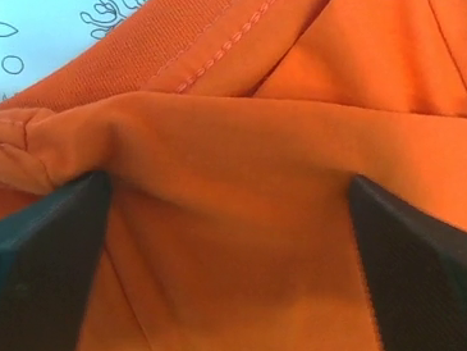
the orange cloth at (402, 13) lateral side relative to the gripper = right
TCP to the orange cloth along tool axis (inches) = 1.3
